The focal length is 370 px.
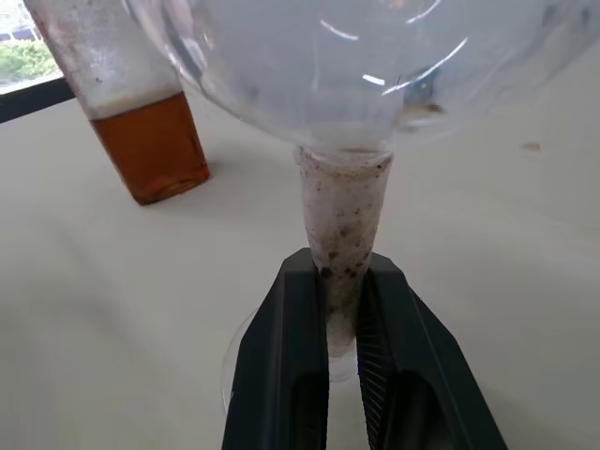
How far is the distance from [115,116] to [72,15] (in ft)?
0.173

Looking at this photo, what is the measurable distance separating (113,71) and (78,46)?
2.0cm

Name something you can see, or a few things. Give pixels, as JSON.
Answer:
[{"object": "clear round wine glass", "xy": [343, 216]}]

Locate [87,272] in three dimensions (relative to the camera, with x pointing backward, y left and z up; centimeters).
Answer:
(-20.1, 11.5, -2.5)

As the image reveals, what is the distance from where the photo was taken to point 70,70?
0.652ft

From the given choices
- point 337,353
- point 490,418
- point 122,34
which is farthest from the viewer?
point 122,34

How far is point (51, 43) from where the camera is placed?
19.1 centimetres

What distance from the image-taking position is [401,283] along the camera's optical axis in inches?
3.01

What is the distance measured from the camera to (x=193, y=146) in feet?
0.793

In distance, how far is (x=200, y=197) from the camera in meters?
0.249

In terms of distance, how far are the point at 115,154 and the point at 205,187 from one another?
0.060 m

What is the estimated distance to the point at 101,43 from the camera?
197 mm

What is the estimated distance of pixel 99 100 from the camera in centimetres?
20.8

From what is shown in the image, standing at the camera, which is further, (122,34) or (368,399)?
(122,34)

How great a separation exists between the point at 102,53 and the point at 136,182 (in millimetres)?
75

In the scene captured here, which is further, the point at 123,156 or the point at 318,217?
the point at 123,156

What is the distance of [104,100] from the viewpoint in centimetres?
20.9

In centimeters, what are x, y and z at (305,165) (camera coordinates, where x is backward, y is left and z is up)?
(-6.6, -0.1, 1.1)
